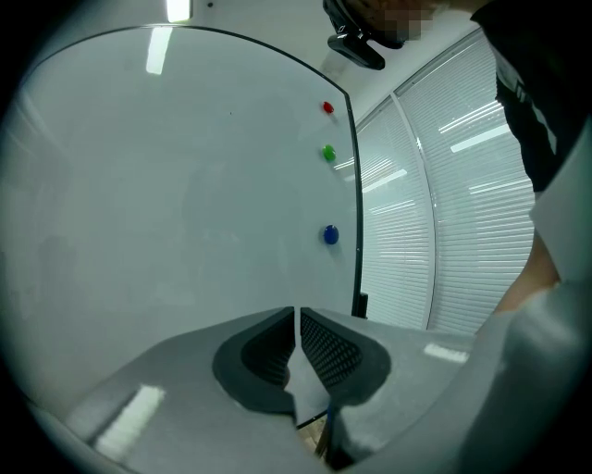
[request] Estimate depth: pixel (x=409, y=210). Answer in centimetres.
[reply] 64.7 cm
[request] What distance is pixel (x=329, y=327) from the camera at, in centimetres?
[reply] 7.2 cm
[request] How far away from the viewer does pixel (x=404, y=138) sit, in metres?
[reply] 0.639 m
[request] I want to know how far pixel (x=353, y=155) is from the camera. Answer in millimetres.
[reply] 266 mm
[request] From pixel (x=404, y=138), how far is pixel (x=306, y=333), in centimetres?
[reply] 110.9 cm
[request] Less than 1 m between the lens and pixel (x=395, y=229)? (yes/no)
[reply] yes
